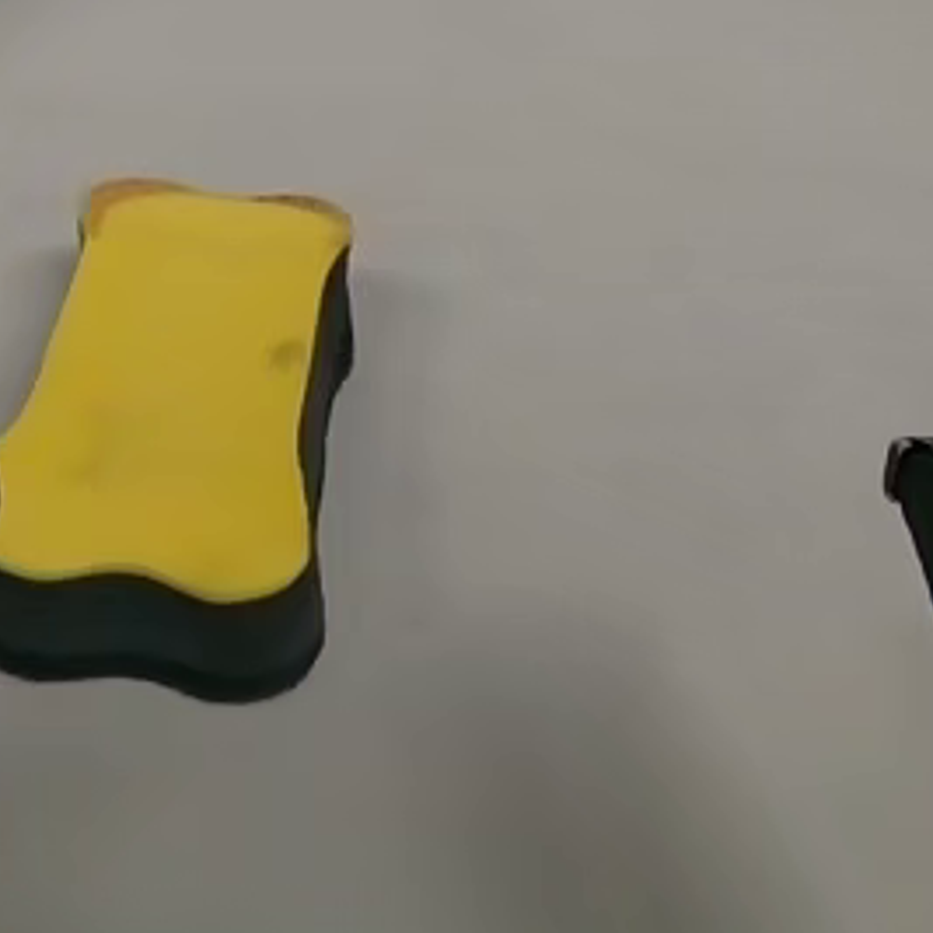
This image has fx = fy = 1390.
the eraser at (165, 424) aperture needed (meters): 0.037
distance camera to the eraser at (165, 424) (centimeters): 16.1
